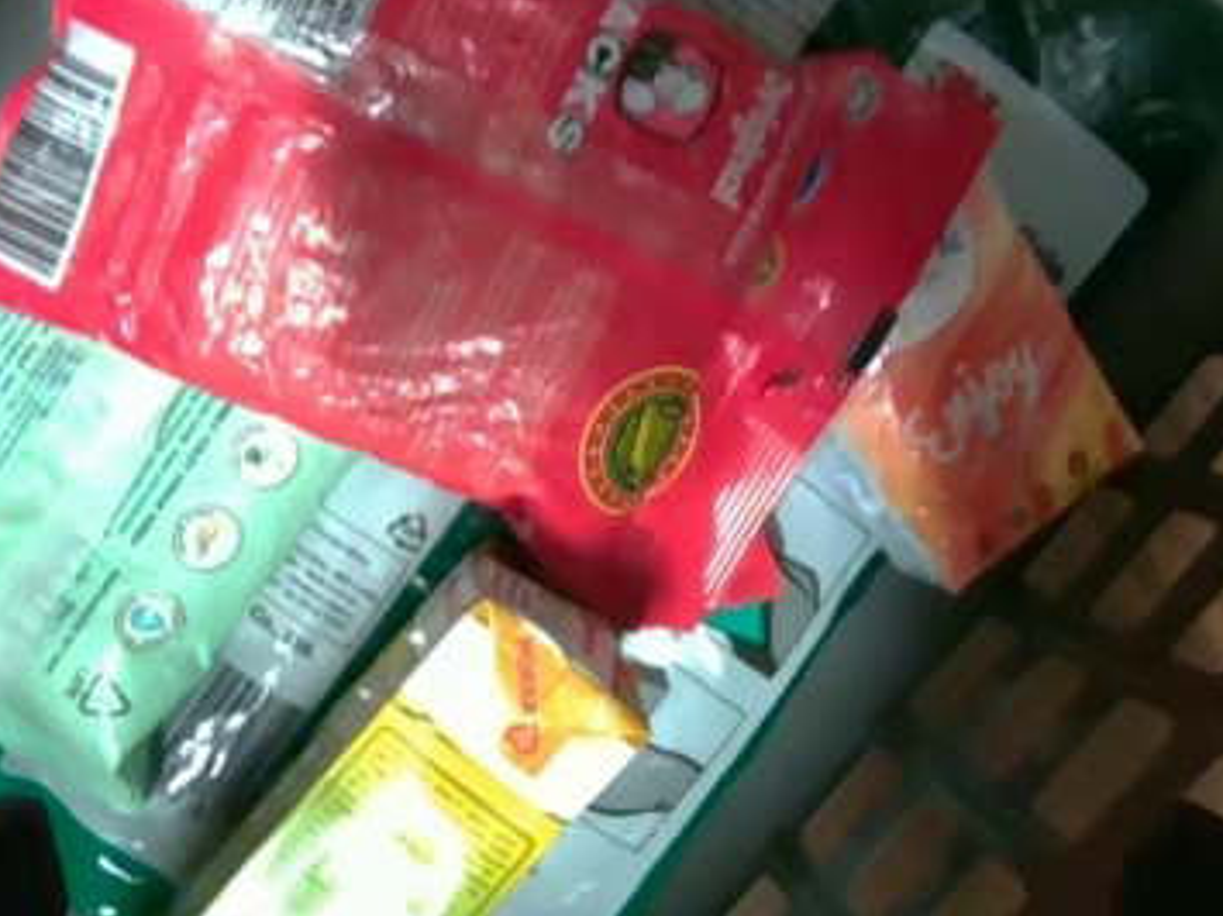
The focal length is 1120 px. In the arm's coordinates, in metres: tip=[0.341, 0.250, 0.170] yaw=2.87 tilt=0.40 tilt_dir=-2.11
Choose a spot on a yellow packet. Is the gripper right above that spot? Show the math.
Yellow packet: pixel (387, 859)
Spot straight below the gripper: (516, 635)
Offset right in the image ~ -0.021 m
Offset up in the image ~ -0.037 m
Image right, in the arm's axes = (cos(yaw), sin(yaw)) = (cos(2.87), sin(2.87)) = (-0.963, 0.268)
Image up, in the arm's axes = (-sin(yaw), cos(yaw)) = (-0.268, -0.963)
Move = offset right * image right + offset up * image up = -0.021 * (-0.963, 0.268) + (-0.037) * (-0.268, -0.963) = (0.030, 0.030) m
Target = tip + move = (0.341, 0.250) + (0.030, 0.030) = (0.371, 0.280) m
Length of the move = sqrt(0.030**2 + 0.030**2) = 0.042 m
Lined up (within 0.02 m)? 0.042 >= 0.02, so no
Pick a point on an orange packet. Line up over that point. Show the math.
Orange packet: pixel (983, 411)
Spot straight below the gripper: (516, 635)
Offset right in the image ~ 0.090 m
Offset up in the image ~ 0.036 m
Image right, in the arm's axes = (cos(yaw), sin(yaw)) = (cos(2.87), sin(2.87)) = (-0.963, 0.268)
Image up, in the arm's axes = (-sin(yaw), cos(yaw)) = (-0.268, -0.963)
Move = offset right * image right + offset up * image up = 0.090 * (-0.963, 0.268) + 0.036 * (-0.268, -0.963) = (-0.096, -0.011) m
Target = tip + move = (0.341, 0.250) + (-0.096, -0.011) = (0.245, 0.239) m
Length of the move = sqrt((-0.096)**2 + (-0.011)**2) = 0.097 m
Lined up to begin with (within 0.02 m)? 0.097 >= 0.02, so no
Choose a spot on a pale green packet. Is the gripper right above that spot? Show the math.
Pale green packet: pixel (77, 549)
Spot straight below the gripper: (516, 635)
Offset right in the image ~ -0.082 m
Offset up in the image ~ 0.009 m
Image right, in the arm's axes = (cos(yaw), sin(yaw)) = (cos(2.87), sin(2.87)) = (-0.963, 0.268)
Image up, in the arm's axes = (-sin(yaw), cos(yaw)) = (-0.268, -0.963)
Move = offset right * image right + offset up * image up = -0.082 * (-0.963, 0.268) + 0.009 * (-0.268, -0.963) = (0.077, -0.031) m
Target = tip + move = (0.341, 0.250) + (0.077, -0.031) = (0.418, 0.219) m
Length of the move = sqrt(0.077**2 + (-0.031)**2) = 0.083 m
Lined up (within 0.02 m)? 0.083 >= 0.02, so no
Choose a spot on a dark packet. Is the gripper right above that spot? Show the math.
Dark packet: pixel (1038, 1)
Spot straight below the gripper: (516, 635)
Offset right in the image ~ 0.112 m
Offset up in the image ~ 0.123 m
Image right, in the arm's axes = (cos(yaw), sin(yaw)) = (cos(2.87), sin(2.87)) = (-0.963, 0.268)
Image up, in the arm's axes = (-sin(yaw), cos(yaw)) = (-0.268, -0.963)
Move = offset right * image right + offset up * image up = 0.112 * (-0.963, 0.268) + 0.123 * (-0.268, -0.963) = (-0.141, -0.088) m
Target = tip + move = (0.341, 0.250) + (-0.141, -0.088) = (0.200, 0.162) m
Length of the move = sqrt((-0.141)**2 + (-0.088)**2) = 0.166 m
Lined up (within 0.02 m)? 0.166 >= 0.02, so no
